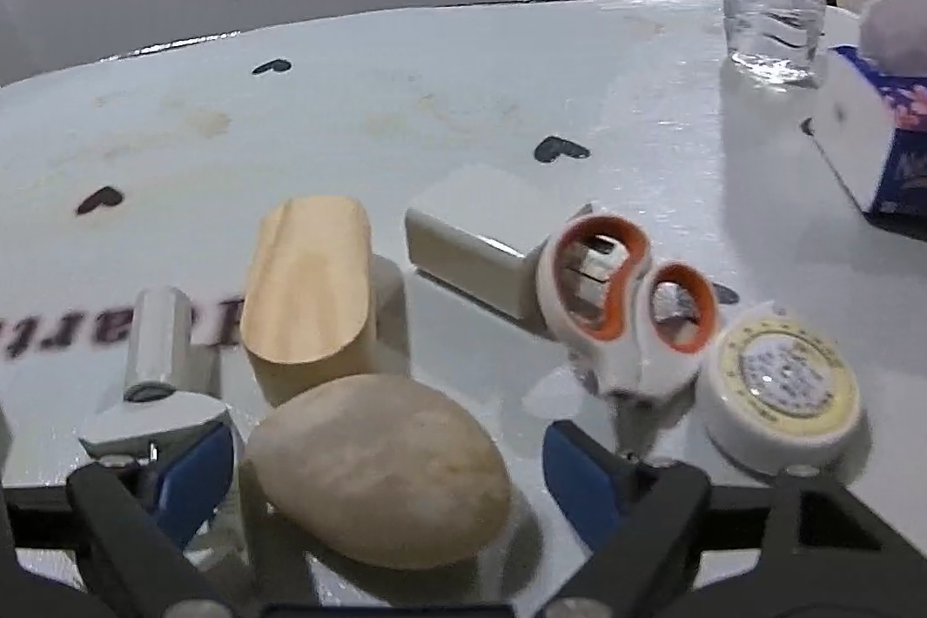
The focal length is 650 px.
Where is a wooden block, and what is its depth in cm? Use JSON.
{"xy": [309, 305], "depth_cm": 19.5}
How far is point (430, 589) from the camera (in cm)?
14.4
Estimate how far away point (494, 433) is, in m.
0.179
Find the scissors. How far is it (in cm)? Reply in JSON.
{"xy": [599, 281], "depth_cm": 19.6}
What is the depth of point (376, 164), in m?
0.307
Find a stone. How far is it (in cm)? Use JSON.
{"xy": [372, 462], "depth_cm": 14.0}
